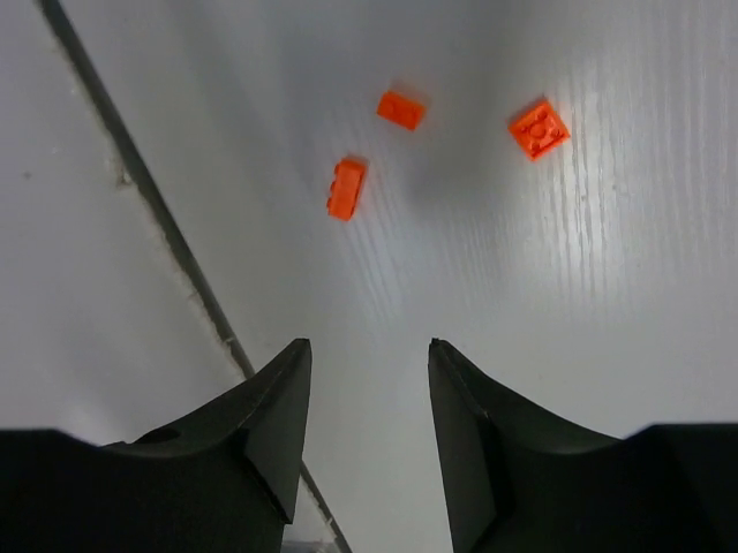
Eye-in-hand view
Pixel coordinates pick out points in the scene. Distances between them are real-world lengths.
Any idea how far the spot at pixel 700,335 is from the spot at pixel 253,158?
Approximately 8.1 inches.
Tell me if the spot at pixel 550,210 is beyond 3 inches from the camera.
yep
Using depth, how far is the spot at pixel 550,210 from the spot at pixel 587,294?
Somewhere around 1.7 inches.
